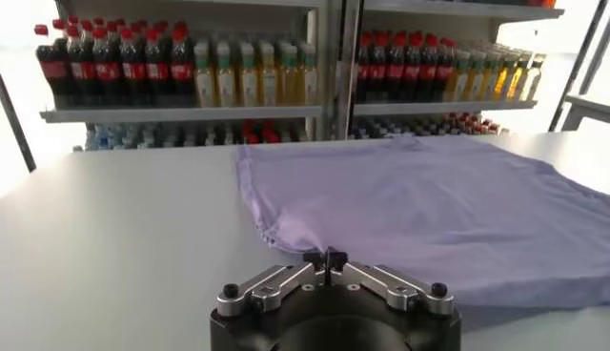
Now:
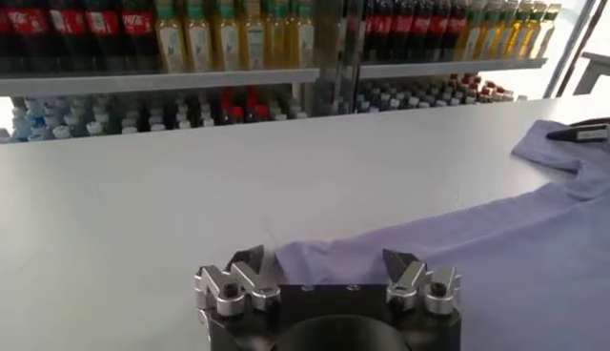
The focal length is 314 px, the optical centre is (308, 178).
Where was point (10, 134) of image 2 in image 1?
[84, 150]
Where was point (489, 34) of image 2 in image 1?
[476, 80]
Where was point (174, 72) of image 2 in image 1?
[206, 107]
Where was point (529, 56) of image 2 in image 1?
[520, 98]
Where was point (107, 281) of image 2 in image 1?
[143, 218]
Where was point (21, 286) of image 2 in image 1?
[103, 216]
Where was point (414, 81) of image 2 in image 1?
[414, 118]
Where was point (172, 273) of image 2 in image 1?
[177, 217]
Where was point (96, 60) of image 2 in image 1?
[149, 98]
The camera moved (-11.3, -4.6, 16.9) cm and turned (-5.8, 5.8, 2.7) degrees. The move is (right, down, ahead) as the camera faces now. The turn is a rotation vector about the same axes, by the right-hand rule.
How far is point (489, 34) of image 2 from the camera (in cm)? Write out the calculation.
Same point in image 1: (476, 80)
Lens distortion: small
Corrected for the turn = (476, 80) rotated by (5.8, -5.8, -2.7) degrees = (437, 42)
Parallax in x = 437 - 489 = -52 px
Pixels from centre = 437 - 308 = 129 px
Depth = (focal length · move right - pixels from centre · move ahead) / parallax = (314 · (-11.3) - 129 · 16.9) / (-52) = (-3548.2 - 2180.1) / (-52) = -5728.3 / (-52) = 110.2 cm
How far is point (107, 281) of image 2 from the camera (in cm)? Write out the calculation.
Same point in image 1: (143, 218)
Lens distortion: small
Corrected for the turn = (143, 218) rotated by (5.8, -5.8, -2.7) degrees = (103, 196)
Parallax in y = 196 - 281 = -85 px
Pixels from centre = 196 - 178 = 18 px
Depth = (focal length · move down - pixels from centre · move ahead) / parallax = (314 · (-4.6) - 18 · 16.9) / (-85) = (-1444.4 - 304.2) / (-85) = -1748.6 / (-85) = 20.6 cm
